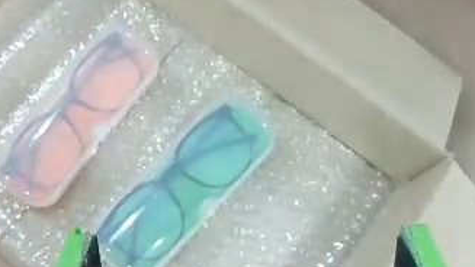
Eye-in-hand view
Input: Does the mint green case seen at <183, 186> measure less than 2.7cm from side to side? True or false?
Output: False
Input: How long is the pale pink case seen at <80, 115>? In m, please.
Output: 0.168m
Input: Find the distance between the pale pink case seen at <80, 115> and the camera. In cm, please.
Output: 43.3cm
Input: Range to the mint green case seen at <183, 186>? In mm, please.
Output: 381mm
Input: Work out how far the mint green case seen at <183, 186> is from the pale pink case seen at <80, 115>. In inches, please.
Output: 4.6in
